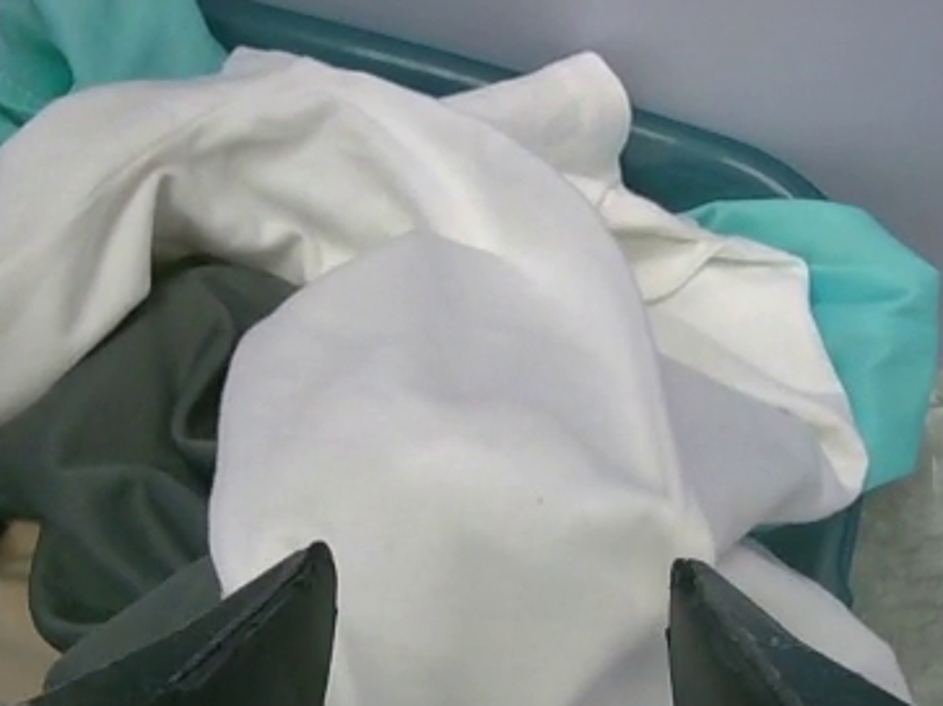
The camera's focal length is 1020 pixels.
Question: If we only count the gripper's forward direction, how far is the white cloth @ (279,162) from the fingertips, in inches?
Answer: The forward distance from the fingertips along the gripper's pointing direction to the white cloth @ (279,162) is 7.0 inches.

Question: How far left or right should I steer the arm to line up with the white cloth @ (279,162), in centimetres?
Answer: Measured left/right from the fingertips, the white cloth @ (279,162) sits 7.3 centimetres left.

